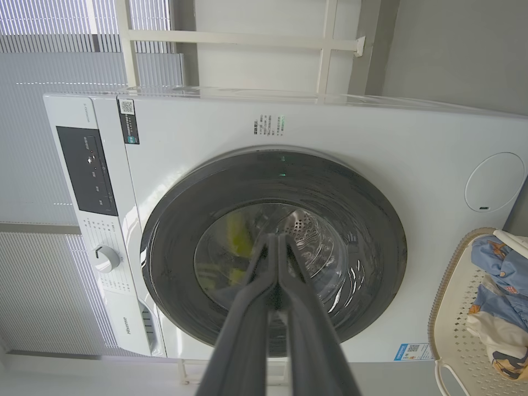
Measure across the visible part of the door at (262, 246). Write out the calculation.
Real size ~ 42.9 cm
Endpoints: (140, 250), (405, 242)
Size in the image = sqrt((405 - 140)**2 + (250 - 242)**2) = 265 px
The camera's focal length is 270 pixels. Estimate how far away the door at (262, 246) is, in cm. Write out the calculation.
Depth = focal length * real size / size in the image = 270 * 42.9 / 265 = 43.7 cm
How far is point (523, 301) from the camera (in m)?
0.40
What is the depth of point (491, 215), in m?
0.47
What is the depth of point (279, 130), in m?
0.40
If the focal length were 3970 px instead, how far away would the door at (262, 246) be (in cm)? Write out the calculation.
Depth = focal length * real size / size in the image = 3970 * 42.9 / 265 = 642.7 cm
